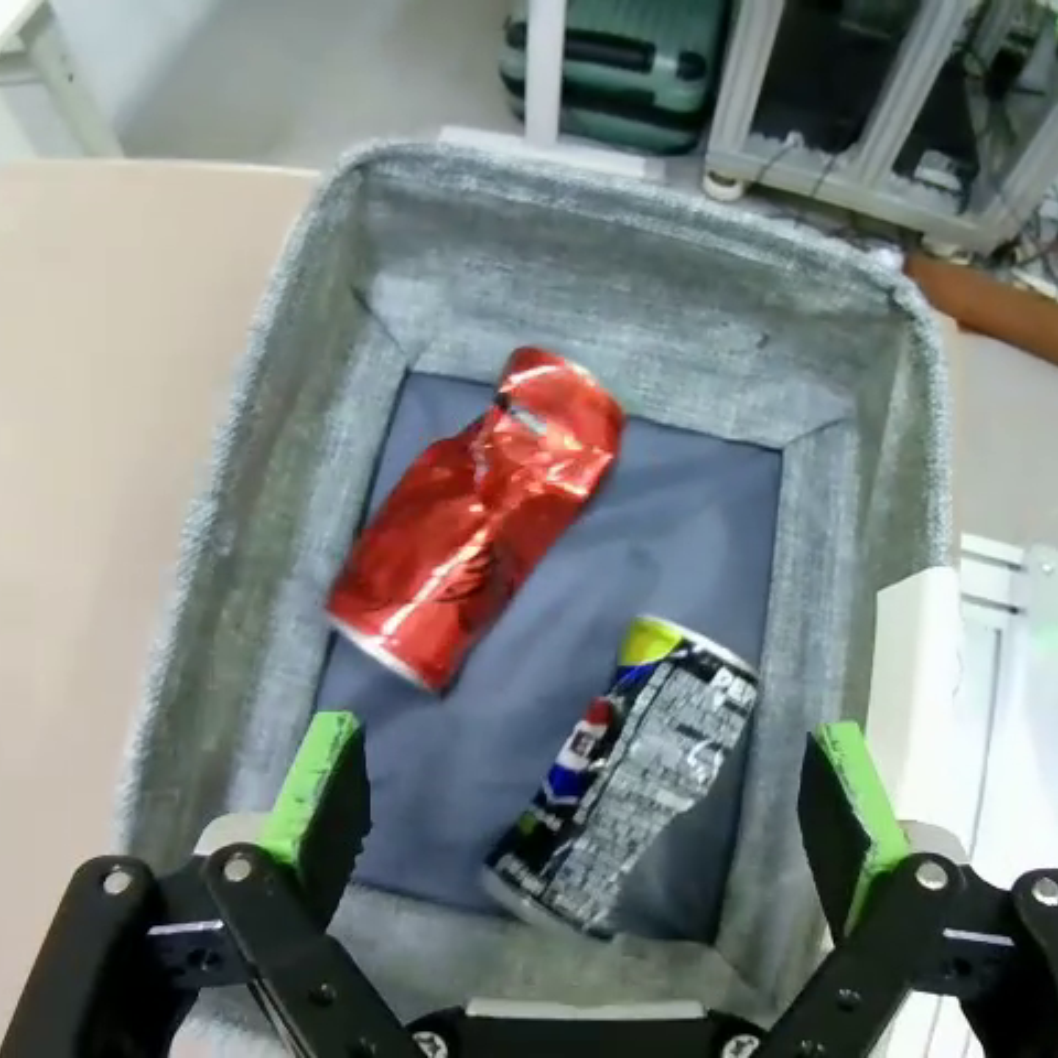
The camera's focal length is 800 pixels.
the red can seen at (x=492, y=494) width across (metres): 0.05
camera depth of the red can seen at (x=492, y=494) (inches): 10
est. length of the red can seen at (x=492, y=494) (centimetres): 12
